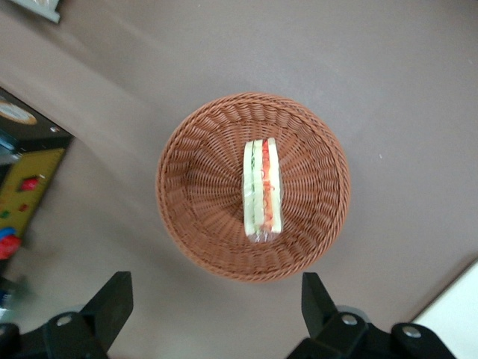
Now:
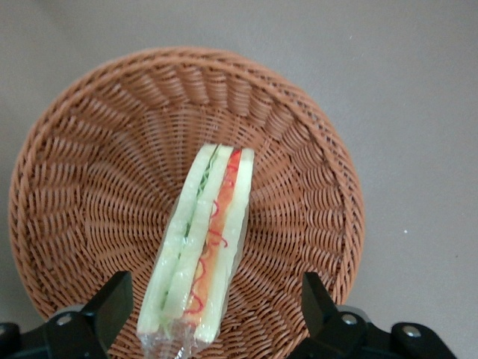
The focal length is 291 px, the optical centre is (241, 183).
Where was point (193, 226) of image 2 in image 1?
[255, 184]
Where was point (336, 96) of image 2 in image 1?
[312, 90]
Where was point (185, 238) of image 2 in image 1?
[253, 191]
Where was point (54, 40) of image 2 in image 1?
[148, 112]
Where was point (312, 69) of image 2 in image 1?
[293, 79]
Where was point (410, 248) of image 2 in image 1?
[386, 166]
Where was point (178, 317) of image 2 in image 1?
[262, 224]
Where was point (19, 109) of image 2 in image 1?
[139, 155]
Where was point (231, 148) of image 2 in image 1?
[261, 140]
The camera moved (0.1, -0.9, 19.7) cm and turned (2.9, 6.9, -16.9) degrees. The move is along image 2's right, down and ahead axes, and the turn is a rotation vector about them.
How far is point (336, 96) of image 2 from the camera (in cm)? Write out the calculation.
Same point in image 1: (312, 90)
Lens distortion: small
Without the rotation = (312, 90) rotated by (-2.9, -6.9, 16.9) degrees = (296, 127)
Disparity in x = 296 - 336 = -40 px
Pixels from centre = 296 - 241 = 55 px
Depth = (focal length * move right - pixels from centre * move ahead) / disparity = (291 * 0.1 - 55 * 19.7) / (-40) = (29.1 - 1083.5) / (-40) = -1054.4 / (-40) = 26.4 cm
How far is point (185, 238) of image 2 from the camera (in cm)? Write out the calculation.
Same point in image 1: (253, 191)
Lens distortion: small
Without the rotation = (253, 191) rotated by (-2.9, -6.9, 16.9) degrees = (213, 204)
Disparity in y = 204 - 238 = -34 px
Pixels from centre = 204 - 183 = 21 px
Depth = (focal length * move down - pixels from centre * move ahead) / disparity = (291 * (-0.9) - 21 * 19.7) / (-34) = (-261.9 - 413.7) / (-34) = -675.6 / (-34) = 19.9 cm
